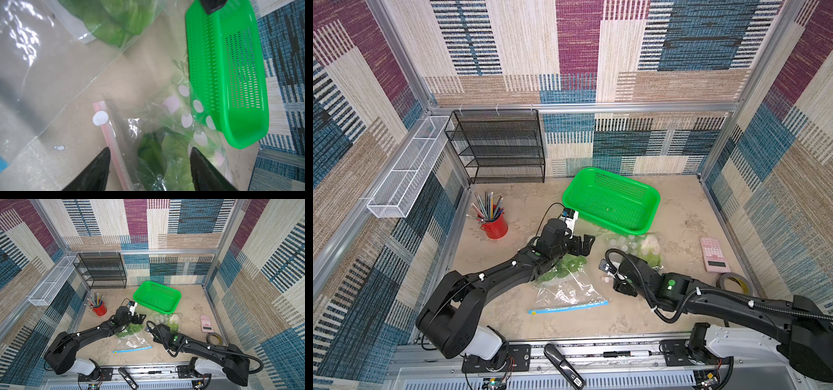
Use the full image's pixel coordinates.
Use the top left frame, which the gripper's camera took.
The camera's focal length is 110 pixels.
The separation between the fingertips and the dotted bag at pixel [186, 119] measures 11.2 cm.
